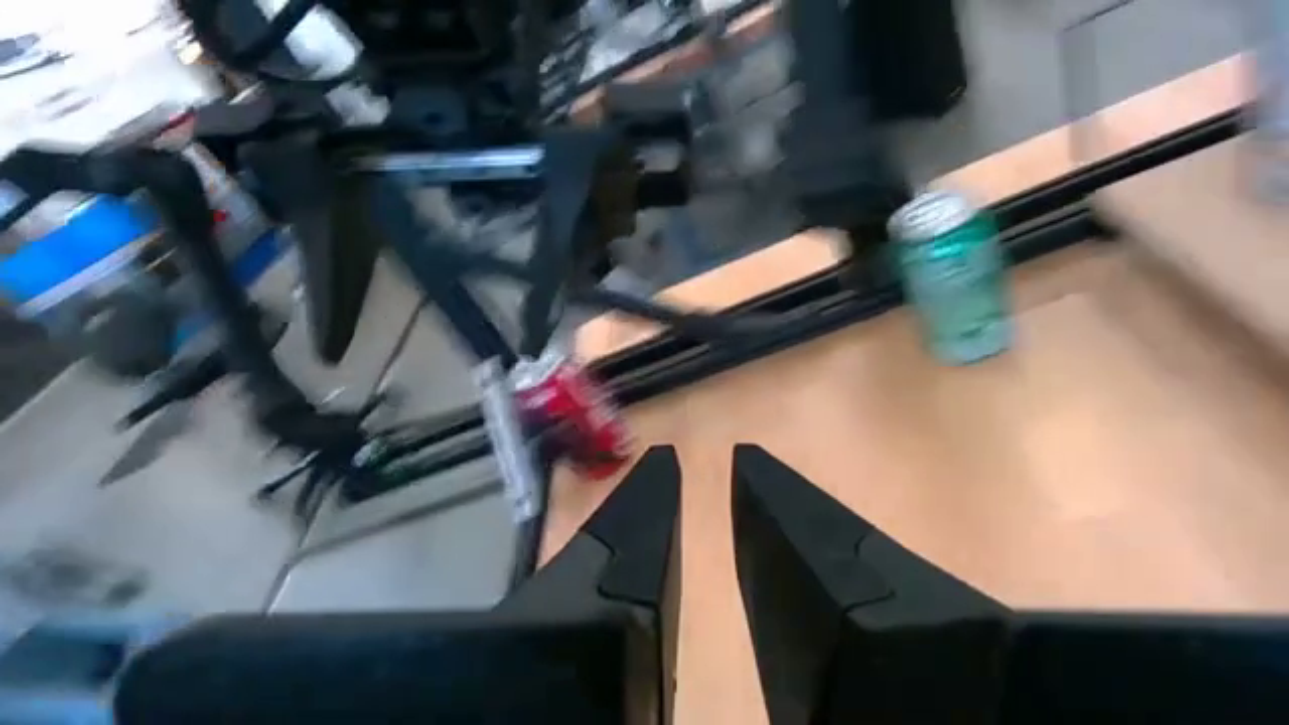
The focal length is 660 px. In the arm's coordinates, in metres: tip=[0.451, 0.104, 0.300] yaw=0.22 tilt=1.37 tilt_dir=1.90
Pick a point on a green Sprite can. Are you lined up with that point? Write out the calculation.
Green Sprite can: pixel (941, 230)
Where the gripper would land if lowered straight down: below the image
Gap right in the image ~ 0.124 m
Gap up in the image ~ 0.337 m
Image right, in the arm's axes = (cos(yaw), sin(yaw)) = (cos(0.22), sin(0.22)) = (0.976, 0.218)
Image up, in the arm's axes = (-sin(yaw), cos(yaw)) = (-0.218, 0.976)
Move = gap right * image right + gap up * image up = 0.124 * (0.976, 0.218) + 0.337 * (-0.218, 0.976) = (0.048, 0.356) m
Target = tip + move = (0.451, 0.104) + (0.048, 0.356) = (0.499, 0.460) m
Length of the move = sqrt(0.048**2 + 0.356**2) = 0.359 m
Lined up (within 0.02 m)? 0.359 >= 0.02, so no
